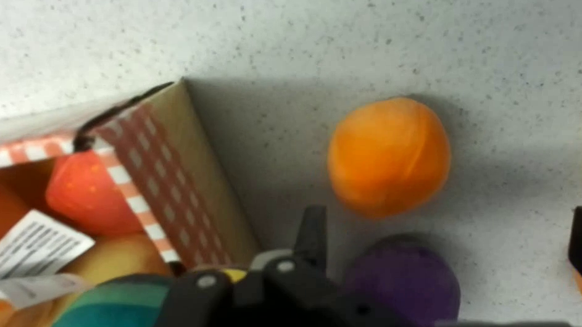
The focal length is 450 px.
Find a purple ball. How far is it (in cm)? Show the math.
Pixel: (408, 282)
Edge pixels: (361, 253), (460, 302)
Size in the image = √((460 - 361)² + (302 - 253)²) = 110 px
Actual size ≈ 5.9 cm
Distance from the camera = focal length × actual size / size in the image = 450 × 5.9 / 110 = 24.1 cm
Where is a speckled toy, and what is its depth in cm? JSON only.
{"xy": [87, 192], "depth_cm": 18.1}
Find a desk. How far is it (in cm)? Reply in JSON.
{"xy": [238, 23], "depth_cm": 20.0}
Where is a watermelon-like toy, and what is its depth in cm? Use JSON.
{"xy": [99, 320], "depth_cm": 14.1}
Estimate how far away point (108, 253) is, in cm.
18.5
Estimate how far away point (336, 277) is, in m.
0.285
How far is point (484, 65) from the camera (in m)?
0.206
